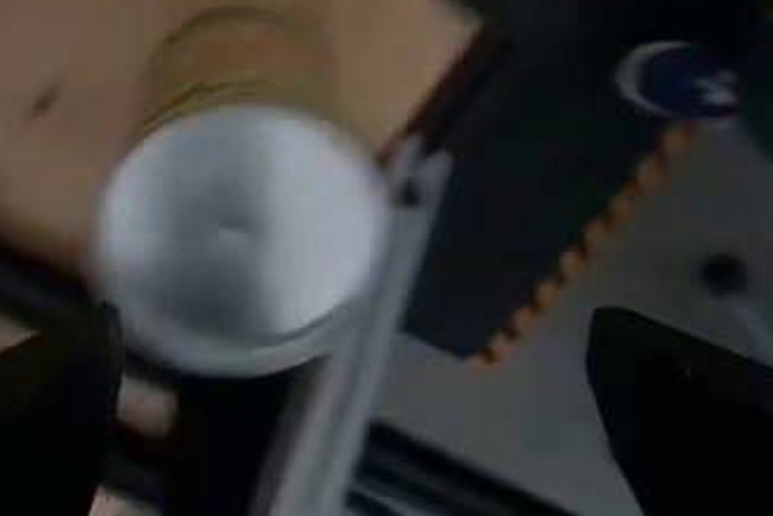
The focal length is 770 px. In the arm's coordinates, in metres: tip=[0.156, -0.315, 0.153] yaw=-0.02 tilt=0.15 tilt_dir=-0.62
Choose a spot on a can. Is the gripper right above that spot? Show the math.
Can: pixel (243, 201)
Going straight down, the gripper lands at: (309, 173)
Gap right in the picture ≈ -0.015 m
Gap up in the picture ≈ -0.006 m
Picture right, in the arm's axes = (cos(yaw), sin(yaw)) = (cos(-0.02), sin(-0.02)) = (1.000, -0.020)
Picture up, in the arm's axes = (-sin(yaw), cos(yaw)) = (0.020, 1.000)
Move = gap right * picture right + gap up * picture up = -0.015 * (1.000, -0.020) + (-0.006) * (0.020, 1.000) = (-0.015, -0.006) m
New position = tip + move = (0.156, -0.315) + (-0.015, -0.006) = (0.141, -0.321) m
Distance to move = sqrt((-0.015)^2 + (-0.006)^2) = 0.016 m
Lined up (within 0.02 m)? 0.016 < 0.02, so yes
